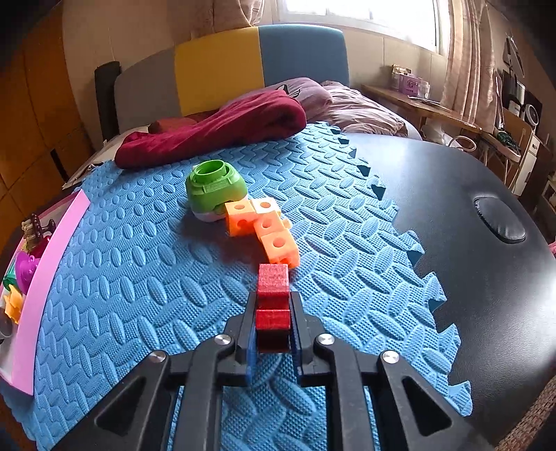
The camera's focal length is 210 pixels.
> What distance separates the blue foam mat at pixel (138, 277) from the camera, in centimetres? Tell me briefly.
Approximately 15.0 cm.
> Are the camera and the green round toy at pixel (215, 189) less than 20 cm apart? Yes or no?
Yes
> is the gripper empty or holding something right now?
It's holding red blocks between its fingers.
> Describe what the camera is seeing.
A black gripper holds red blocks over a textured blue mat on a black surface, with orange linked blocks and a green round object on the mat and a bed and window behind.
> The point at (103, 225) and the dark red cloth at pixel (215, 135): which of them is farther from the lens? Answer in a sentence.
The dark red cloth at pixel (215, 135) is further.
